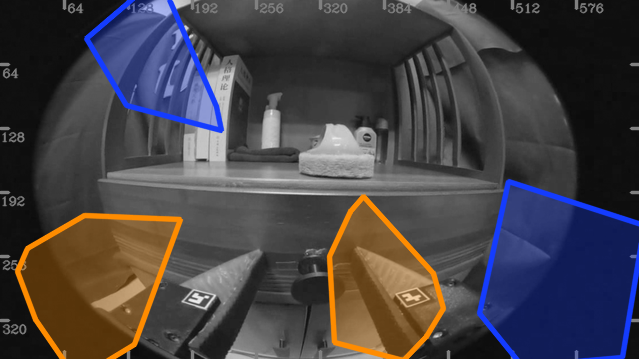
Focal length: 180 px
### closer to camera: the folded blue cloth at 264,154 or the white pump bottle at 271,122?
the folded blue cloth

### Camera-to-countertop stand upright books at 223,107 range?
28.8 centimetres

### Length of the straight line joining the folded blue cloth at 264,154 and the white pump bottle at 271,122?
13.5 centimetres

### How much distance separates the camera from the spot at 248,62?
40.6 centimetres

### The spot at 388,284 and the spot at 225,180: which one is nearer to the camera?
the spot at 388,284

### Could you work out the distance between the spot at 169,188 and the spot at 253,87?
44.0 centimetres

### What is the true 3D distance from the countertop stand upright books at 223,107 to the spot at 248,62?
27.5 centimetres

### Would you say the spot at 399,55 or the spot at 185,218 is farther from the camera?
the spot at 399,55

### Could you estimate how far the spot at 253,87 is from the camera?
42.6 centimetres

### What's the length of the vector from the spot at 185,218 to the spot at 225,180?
5.5 centimetres

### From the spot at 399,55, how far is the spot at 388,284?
58.5 centimetres

